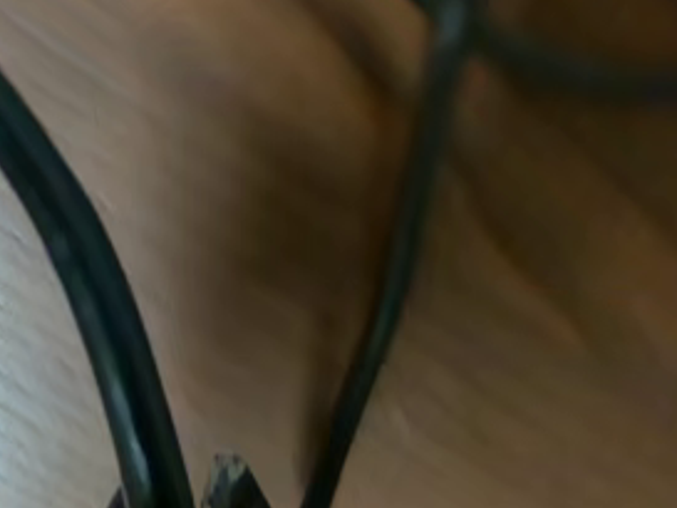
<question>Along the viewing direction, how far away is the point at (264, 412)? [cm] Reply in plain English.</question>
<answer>About 13.9 cm.</answer>
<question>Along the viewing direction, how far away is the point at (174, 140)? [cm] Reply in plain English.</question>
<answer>About 12.6 cm.</answer>
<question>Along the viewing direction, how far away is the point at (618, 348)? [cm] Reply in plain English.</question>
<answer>About 15.3 cm.</answer>
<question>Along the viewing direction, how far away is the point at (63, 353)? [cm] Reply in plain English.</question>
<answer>About 12.8 cm.</answer>
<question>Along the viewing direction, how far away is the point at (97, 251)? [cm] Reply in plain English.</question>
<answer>About 12.3 cm.</answer>
